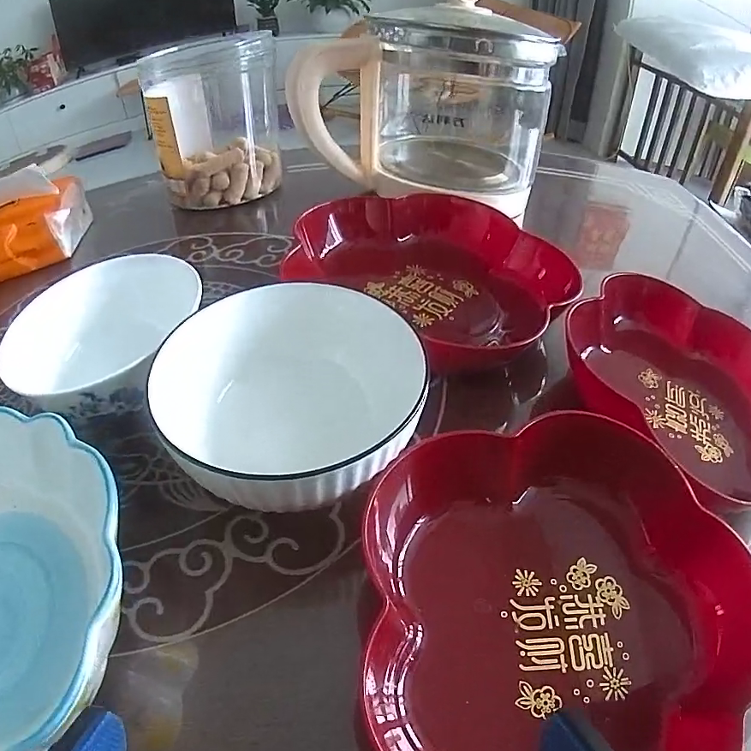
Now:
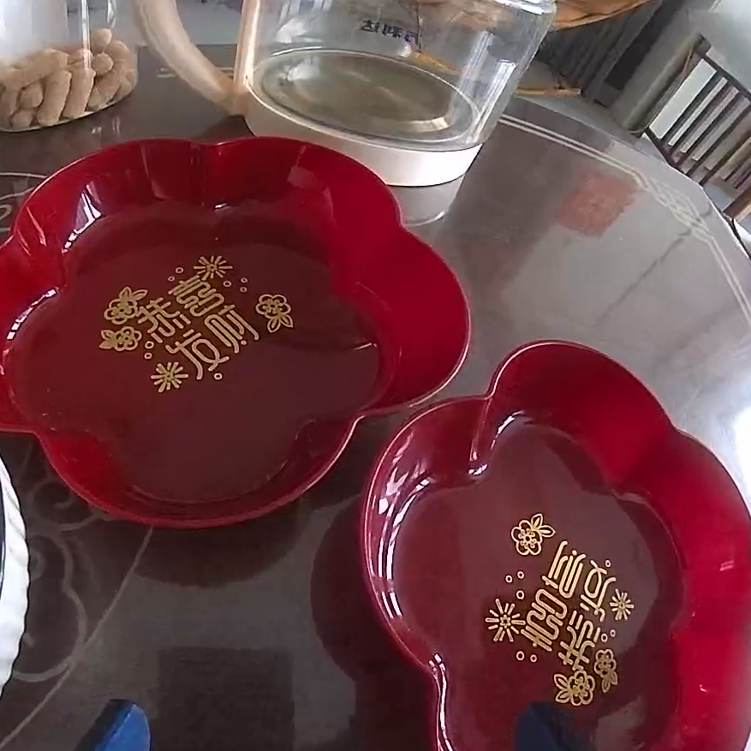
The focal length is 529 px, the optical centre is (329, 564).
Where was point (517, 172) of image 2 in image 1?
[558, 202]
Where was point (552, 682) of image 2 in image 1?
[696, 453]
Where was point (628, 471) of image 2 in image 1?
[690, 344]
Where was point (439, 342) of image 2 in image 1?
[568, 282]
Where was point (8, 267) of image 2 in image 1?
[303, 260]
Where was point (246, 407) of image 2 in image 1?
[475, 331]
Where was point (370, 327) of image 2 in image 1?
[522, 290]
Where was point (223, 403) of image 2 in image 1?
[462, 330]
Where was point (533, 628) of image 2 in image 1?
[673, 425]
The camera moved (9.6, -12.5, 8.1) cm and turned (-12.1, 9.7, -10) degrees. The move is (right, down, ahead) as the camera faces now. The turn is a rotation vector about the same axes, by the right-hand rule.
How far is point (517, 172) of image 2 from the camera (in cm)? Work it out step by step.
Same point in image 1: (558, 202)
Lens distortion: too large to triangulate
Estimated depth: about 25.9 cm
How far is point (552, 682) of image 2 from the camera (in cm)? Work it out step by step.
Same point in image 1: (696, 453)
Lens distortion: too large to triangulate
Estimated depth: about 17.6 cm
